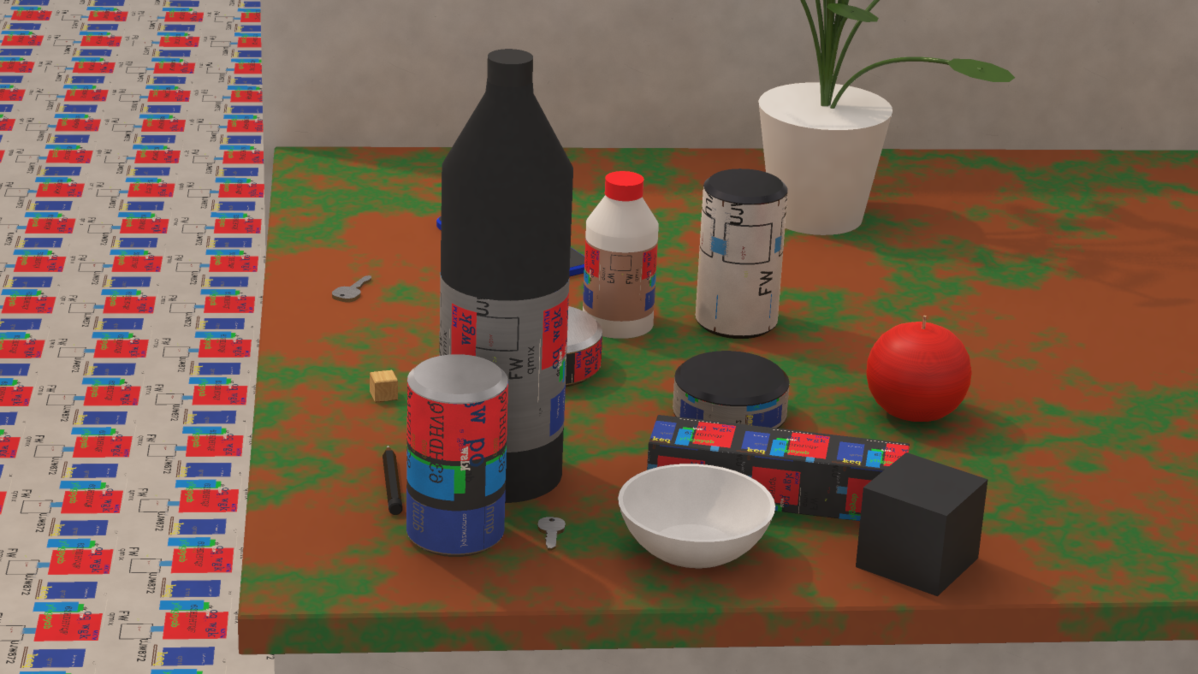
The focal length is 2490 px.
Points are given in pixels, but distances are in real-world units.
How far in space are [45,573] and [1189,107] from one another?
5.260 ft

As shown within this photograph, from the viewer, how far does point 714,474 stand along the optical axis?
67.13 inches

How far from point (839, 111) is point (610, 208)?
30.6cm

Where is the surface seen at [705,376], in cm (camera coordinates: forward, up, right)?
(183.5, -2.9, 7.9)

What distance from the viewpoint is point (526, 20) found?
7.455 ft

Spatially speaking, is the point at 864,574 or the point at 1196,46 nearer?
the point at 864,574

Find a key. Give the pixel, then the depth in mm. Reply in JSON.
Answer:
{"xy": [551, 530], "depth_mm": 1688}

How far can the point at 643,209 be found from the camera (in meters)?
1.939

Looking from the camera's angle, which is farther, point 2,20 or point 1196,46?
point 2,20

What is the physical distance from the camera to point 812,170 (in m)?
2.132

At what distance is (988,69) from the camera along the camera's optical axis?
80.48 inches

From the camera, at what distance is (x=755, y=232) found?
1.931 meters

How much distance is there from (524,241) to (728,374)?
262 millimetres

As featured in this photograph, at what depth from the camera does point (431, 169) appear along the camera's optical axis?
226.8cm

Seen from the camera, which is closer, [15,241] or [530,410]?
[530,410]

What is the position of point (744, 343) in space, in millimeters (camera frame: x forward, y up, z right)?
(1968, -5, 115)

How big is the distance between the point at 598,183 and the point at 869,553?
2.254ft

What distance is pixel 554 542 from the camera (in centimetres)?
167.5
